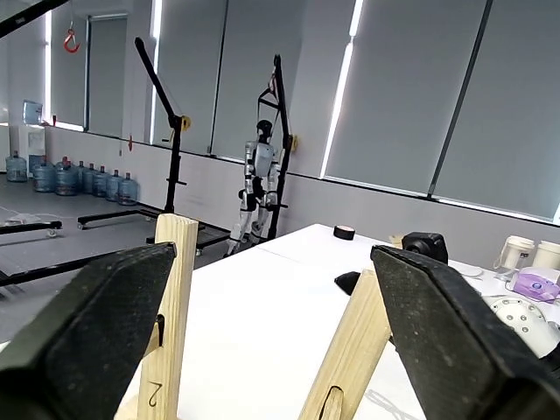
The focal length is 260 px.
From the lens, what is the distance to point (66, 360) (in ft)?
0.164

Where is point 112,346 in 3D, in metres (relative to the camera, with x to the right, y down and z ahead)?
(-0.040, 0.028, 0.064)

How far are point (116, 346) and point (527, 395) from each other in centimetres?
8.3

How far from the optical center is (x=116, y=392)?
63mm

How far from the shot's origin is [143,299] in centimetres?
7.7

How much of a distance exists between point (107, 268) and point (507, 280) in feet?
4.277

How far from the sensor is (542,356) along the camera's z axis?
0.282 meters

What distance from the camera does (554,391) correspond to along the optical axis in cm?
4.0

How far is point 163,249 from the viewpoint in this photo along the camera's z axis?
89 millimetres

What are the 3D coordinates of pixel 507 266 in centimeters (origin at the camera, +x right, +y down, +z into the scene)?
(85.9, 14.1, 100.2)

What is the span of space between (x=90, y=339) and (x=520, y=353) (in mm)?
84

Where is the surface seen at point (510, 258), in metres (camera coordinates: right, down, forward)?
(0.859, 0.110, 0.990)

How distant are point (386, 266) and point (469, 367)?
1.52 inches

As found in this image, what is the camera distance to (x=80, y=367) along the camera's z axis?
54 millimetres

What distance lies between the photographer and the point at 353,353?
0.164 m

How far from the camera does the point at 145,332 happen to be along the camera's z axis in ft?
0.253

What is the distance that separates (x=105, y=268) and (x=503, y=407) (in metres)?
0.087

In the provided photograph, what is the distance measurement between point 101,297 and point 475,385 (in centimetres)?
7.9
